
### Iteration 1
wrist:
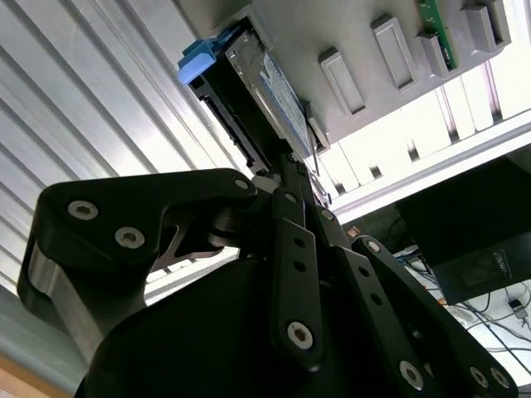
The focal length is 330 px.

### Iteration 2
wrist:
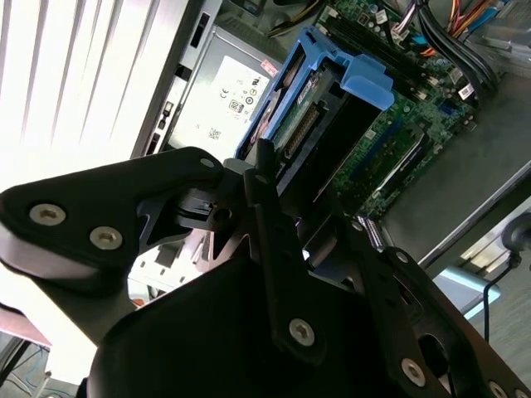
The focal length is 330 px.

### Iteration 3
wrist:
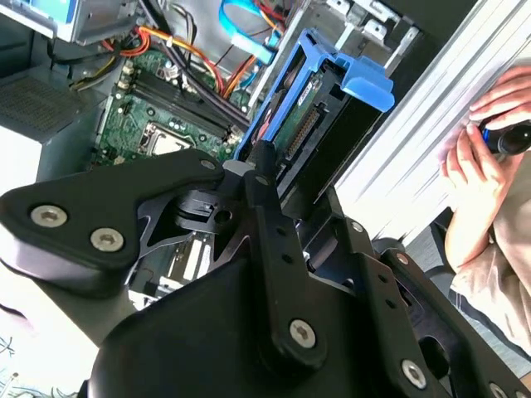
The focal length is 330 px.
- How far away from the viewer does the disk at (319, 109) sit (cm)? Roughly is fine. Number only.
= 13
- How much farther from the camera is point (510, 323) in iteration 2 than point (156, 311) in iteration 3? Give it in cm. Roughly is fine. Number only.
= 196
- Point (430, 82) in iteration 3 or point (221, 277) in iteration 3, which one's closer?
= point (221, 277) in iteration 3
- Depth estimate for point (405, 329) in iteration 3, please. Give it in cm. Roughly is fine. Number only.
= 8
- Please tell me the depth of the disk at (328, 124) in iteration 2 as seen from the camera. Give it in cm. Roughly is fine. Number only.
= 13
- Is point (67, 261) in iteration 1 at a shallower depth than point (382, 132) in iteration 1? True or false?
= True
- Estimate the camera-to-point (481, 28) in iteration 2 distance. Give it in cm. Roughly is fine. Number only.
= 33
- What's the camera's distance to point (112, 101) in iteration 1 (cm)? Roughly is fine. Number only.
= 31
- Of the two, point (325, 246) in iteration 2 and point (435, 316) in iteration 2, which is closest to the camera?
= point (435, 316) in iteration 2
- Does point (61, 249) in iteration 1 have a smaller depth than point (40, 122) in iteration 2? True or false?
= True
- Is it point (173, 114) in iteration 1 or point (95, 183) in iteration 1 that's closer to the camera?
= point (95, 183) in iteration 1
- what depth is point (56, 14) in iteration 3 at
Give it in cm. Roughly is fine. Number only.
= 24
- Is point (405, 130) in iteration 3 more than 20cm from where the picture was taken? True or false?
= True
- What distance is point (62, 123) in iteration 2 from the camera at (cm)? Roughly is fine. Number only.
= 48
